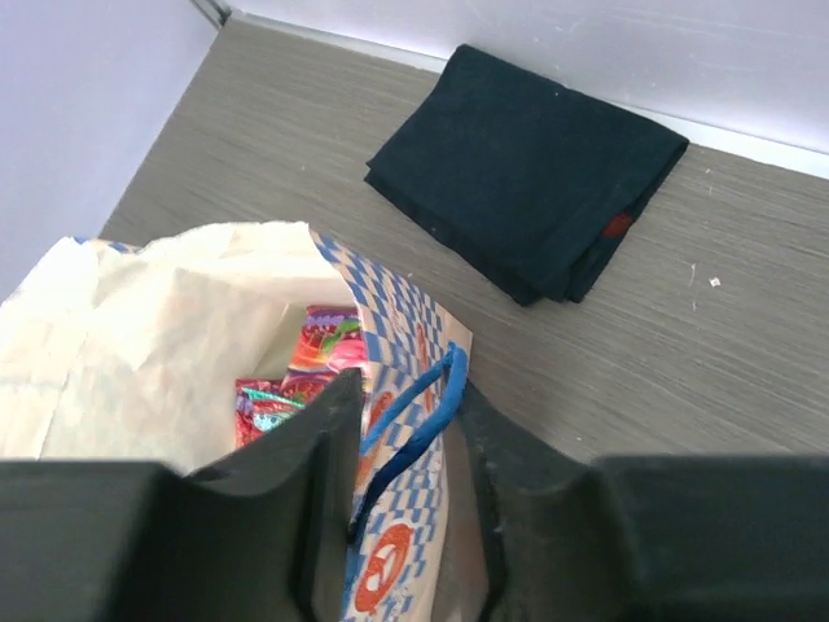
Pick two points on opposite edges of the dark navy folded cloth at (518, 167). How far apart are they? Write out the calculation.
True span ≈ 17.6 cm
Edges: (458, 254), (572, 90)
Span in pixels = √((572 − 458)² + (254 − 90)²) = 200 px
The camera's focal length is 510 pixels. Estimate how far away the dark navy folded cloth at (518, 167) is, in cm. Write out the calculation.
Distance from the camera = focal length × true span / span in pixels = 510 × 17.6 / 200 = 44.9 cm
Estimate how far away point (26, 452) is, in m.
0.305
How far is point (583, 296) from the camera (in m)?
0.426
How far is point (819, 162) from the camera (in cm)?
38.4
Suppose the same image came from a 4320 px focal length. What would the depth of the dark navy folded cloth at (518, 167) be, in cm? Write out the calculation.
Distance from the camera = focal length × true span / span in pixels = 4320 × 17.6 / 200 = 380.2 cm
